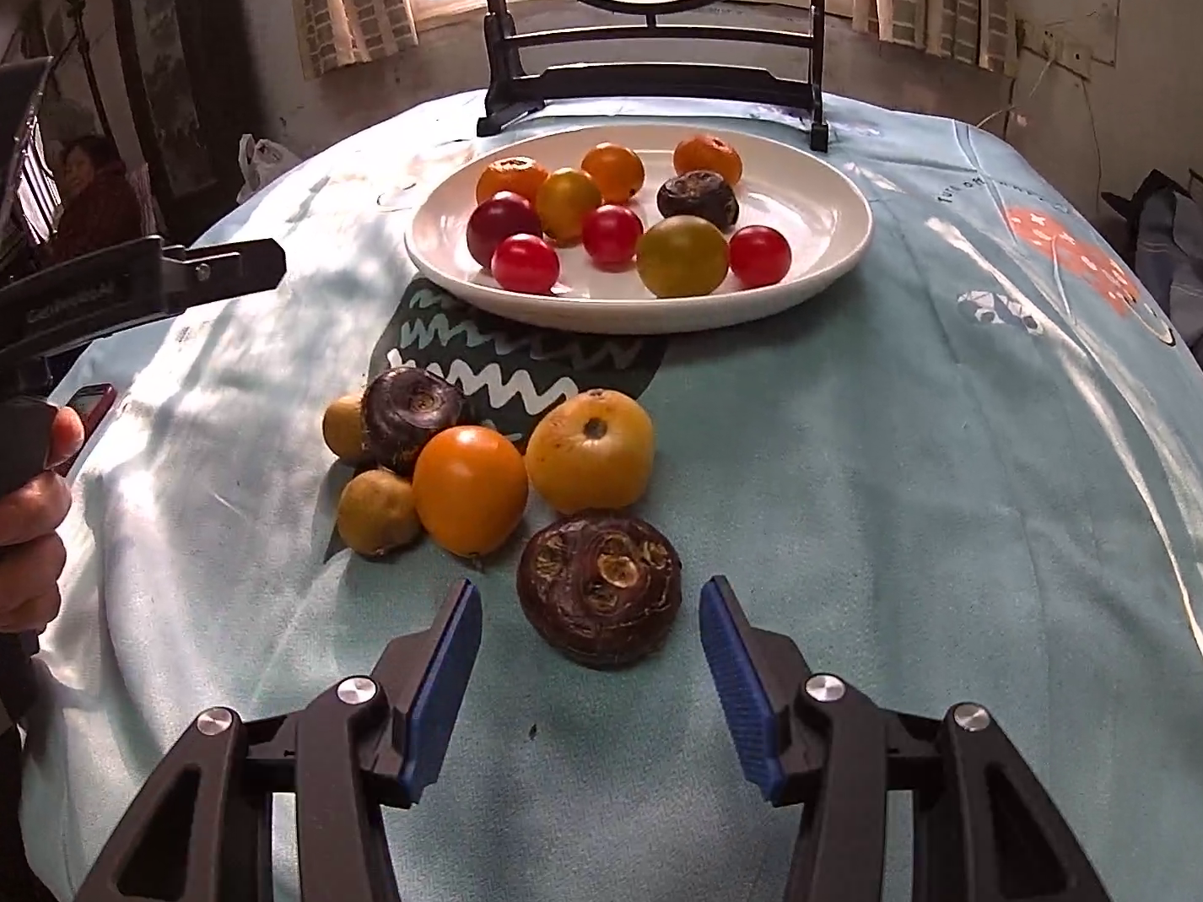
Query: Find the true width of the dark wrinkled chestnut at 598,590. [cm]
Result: about 4.1 cm
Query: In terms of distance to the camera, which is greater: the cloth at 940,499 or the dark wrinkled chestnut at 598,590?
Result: the cloth
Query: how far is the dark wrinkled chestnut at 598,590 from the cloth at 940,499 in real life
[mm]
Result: about 121 mm
